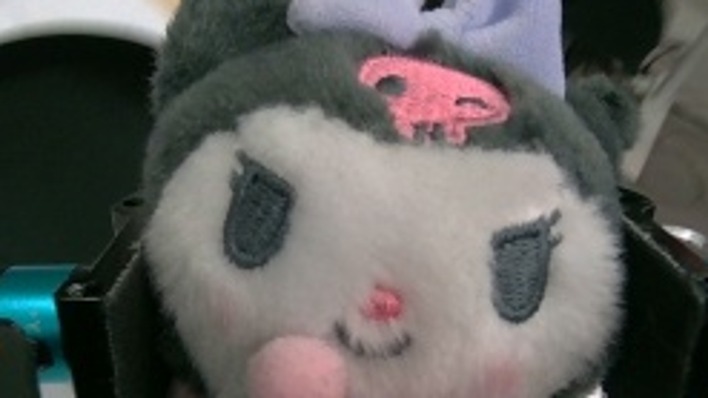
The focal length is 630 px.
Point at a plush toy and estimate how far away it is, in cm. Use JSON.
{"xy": [379, 253], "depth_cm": 7.4}
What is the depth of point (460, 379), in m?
0.07
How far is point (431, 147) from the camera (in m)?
0.08
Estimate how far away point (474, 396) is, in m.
0.08
